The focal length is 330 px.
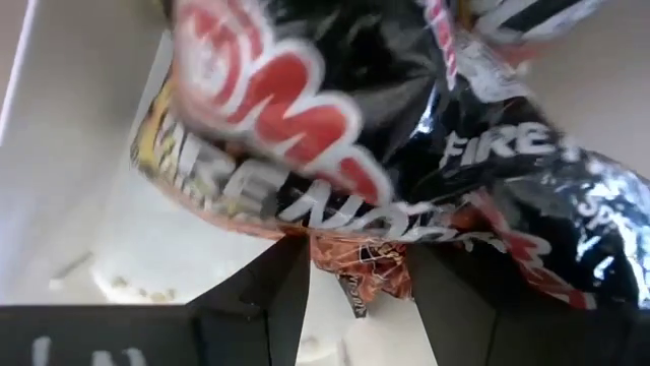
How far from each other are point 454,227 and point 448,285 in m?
0.02

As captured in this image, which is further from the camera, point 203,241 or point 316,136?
point 203,241

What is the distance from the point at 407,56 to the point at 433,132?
0.58 inches

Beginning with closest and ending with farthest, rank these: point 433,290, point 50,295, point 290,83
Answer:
point 290,83 → point 433,290 → point 50,295

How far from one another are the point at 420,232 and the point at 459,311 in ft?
0.07

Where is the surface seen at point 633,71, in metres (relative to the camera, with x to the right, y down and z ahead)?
(0.143, -0.053, 0.152)

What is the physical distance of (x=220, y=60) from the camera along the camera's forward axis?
6.1cm

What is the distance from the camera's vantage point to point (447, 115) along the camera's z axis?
0.202 ft

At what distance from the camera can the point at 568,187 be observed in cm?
5.4

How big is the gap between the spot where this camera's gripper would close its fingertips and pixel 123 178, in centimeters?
11.5

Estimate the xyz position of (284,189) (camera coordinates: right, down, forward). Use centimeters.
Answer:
(-0.9, 0.1, 6.9)

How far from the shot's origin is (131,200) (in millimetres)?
152

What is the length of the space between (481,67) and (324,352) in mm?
169

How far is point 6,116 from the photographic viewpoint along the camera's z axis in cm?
9.8

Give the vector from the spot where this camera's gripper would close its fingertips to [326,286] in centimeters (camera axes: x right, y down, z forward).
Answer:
(-1.2, 3.4, 6.2)

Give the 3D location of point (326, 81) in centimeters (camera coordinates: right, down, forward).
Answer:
(0.0, -1.9, 5.9)

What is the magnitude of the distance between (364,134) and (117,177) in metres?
0.14

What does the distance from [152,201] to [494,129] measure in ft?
0.48

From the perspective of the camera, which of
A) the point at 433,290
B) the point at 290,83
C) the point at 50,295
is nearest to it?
the point at 290,83

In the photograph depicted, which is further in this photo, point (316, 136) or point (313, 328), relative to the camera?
point (313, 328)

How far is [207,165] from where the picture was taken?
7.1cm

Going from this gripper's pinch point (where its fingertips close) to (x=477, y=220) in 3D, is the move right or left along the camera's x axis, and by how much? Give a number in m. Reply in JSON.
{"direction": "right", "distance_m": 0.021}

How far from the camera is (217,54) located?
6.1 centimetres

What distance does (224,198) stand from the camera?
73 mm

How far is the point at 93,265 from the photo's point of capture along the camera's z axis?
15.6 cm

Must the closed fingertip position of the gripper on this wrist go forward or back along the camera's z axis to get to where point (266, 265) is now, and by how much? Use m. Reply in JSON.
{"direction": "back", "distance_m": 0.035}
